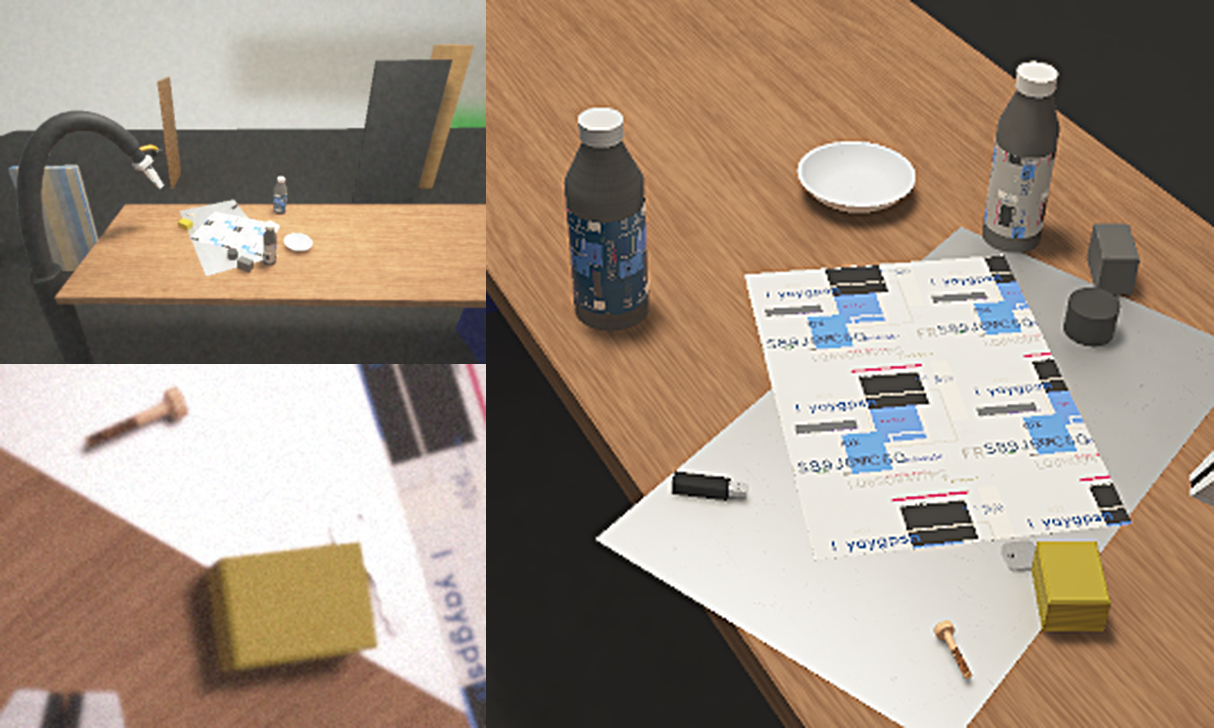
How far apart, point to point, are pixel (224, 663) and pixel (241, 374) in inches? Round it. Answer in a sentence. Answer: The direct distance between pixel (224, 663) and pixel (241, 374) works out to 4 inches.
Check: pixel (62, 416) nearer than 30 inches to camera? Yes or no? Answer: Yes
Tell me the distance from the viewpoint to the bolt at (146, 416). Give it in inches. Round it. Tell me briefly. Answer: The depth at the bolt at (146, 416) is 12 inches.
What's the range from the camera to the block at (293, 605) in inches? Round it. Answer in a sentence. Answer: Looking through the camera, the block at (293, 605) is about 11 inches away.
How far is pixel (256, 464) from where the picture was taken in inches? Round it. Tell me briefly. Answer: The depth at pixel (256, 464) is 13 inches.
